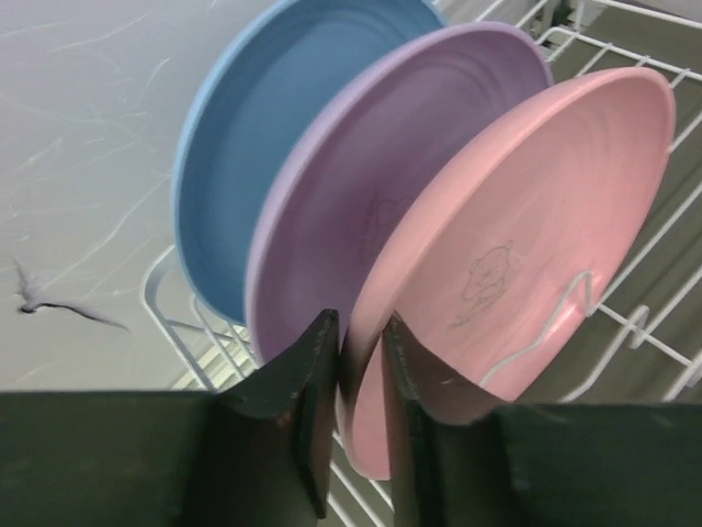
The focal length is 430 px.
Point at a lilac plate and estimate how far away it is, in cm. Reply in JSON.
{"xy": [352, 176], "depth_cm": 18.1}
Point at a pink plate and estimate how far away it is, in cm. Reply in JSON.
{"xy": [544, 198], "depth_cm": 19.6}
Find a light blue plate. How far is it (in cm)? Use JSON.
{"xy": [286, 66], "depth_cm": 19.8}
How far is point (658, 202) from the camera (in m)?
0.284
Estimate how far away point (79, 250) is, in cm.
24.7
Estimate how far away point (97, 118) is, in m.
0.208
